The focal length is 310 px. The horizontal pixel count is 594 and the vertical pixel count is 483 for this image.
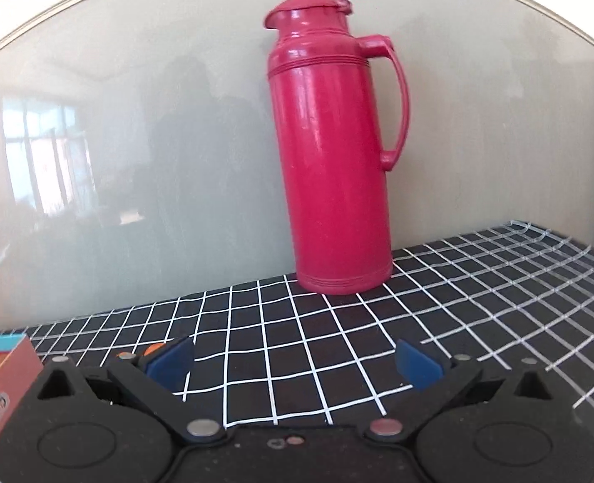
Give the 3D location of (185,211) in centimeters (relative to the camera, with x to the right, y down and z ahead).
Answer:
(-16.5, -4.7, 44.0)

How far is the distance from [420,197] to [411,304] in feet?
0.774

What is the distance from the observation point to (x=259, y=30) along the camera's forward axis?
1.262ft

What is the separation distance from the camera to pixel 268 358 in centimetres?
27.6

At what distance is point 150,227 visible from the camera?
0.436 m

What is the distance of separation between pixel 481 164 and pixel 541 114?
0.256 m

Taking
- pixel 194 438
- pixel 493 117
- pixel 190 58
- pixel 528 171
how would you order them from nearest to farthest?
pixel 194 438 → pixel 190 58 → pixel 493 117 → pixel 528 171

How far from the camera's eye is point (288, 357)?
275mm

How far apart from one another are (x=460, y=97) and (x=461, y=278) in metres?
0.336

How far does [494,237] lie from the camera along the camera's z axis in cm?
47.2

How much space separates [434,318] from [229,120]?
1.217ft

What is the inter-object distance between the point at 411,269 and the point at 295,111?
0.257 m

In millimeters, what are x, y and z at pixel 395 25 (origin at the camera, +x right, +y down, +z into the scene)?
(164, -368, 410)

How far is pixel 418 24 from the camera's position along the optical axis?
41.4 centimetres

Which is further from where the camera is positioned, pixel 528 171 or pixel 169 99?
pixel 528 171

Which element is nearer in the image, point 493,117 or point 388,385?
point 388,385

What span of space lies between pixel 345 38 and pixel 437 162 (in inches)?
11.00

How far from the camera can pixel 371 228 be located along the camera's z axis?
0.367 m

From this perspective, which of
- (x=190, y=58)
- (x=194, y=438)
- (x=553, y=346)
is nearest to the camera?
(x=194, y=438)

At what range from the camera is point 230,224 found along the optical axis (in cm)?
45.7

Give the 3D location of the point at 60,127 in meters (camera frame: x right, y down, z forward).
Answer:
(-0.374, -0.191, 0.364)

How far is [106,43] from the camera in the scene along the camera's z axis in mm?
342
